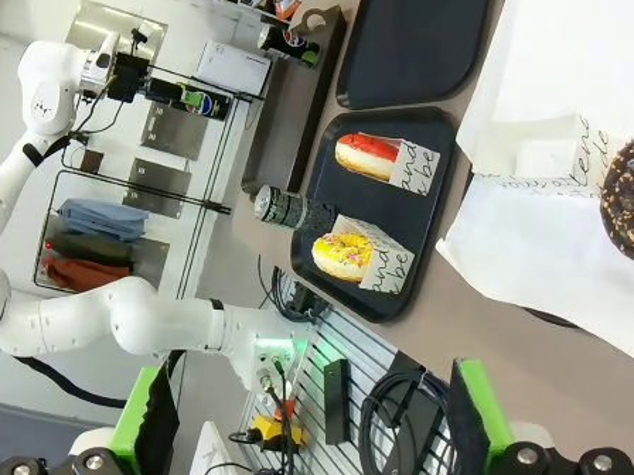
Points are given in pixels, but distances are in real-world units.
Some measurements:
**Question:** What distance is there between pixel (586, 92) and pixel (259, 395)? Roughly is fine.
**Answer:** 93 centimeters.

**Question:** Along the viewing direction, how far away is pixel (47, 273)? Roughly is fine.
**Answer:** 399 centimeters.

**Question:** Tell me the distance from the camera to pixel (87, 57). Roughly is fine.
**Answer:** 82 centimeters.

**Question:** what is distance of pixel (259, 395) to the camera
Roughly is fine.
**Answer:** 110 centimeters.

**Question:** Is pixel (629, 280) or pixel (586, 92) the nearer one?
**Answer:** Pixel (629, 280).

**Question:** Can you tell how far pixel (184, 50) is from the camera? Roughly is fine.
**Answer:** 427 centimeters.

